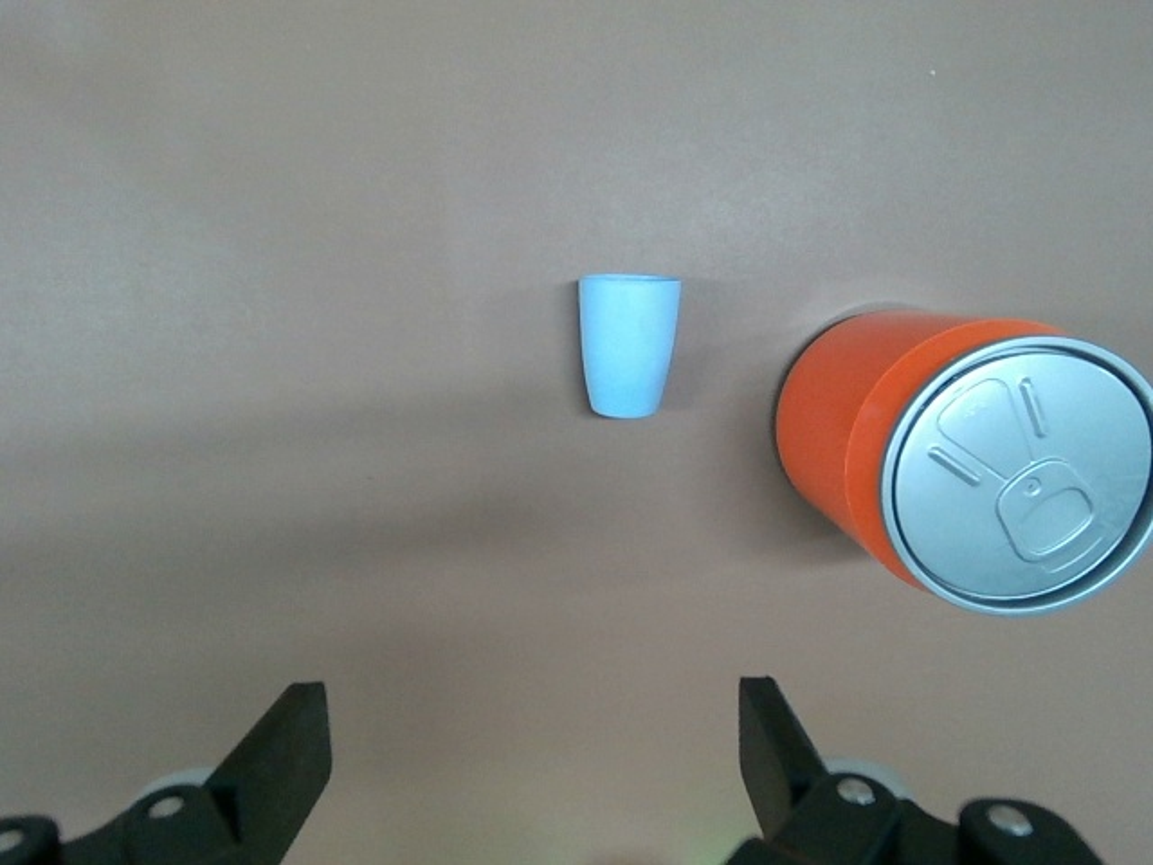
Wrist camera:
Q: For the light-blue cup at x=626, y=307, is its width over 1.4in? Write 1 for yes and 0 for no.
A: 1
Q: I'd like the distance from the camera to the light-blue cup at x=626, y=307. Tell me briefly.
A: The estimated depth of the light-blue cup at x=626, y=307 from the camera is 50.4cm.
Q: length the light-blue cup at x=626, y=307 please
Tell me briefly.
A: The longest visible dimension of the light-blue cup at x=626, y=307 is 10.9cm.
